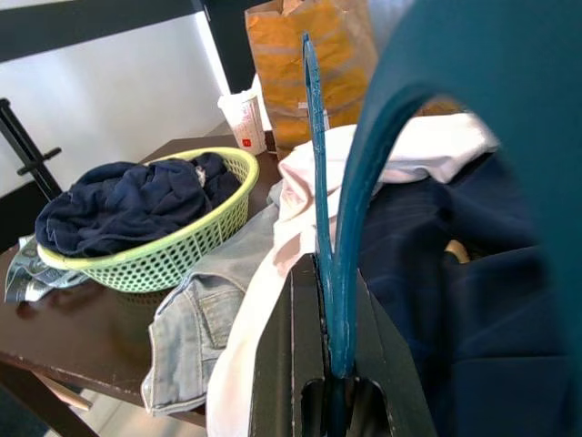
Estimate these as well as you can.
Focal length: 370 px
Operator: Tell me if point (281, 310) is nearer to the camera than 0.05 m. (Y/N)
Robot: N
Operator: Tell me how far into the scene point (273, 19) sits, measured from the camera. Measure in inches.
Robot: approximately 18.9 in
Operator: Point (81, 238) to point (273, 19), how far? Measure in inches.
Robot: approximately 14.5 in
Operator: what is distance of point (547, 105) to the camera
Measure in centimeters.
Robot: approximately 3.6 cm
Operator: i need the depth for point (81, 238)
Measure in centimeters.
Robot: approximately 44.3 cm
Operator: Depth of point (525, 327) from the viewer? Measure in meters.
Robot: approximately 0.145 m
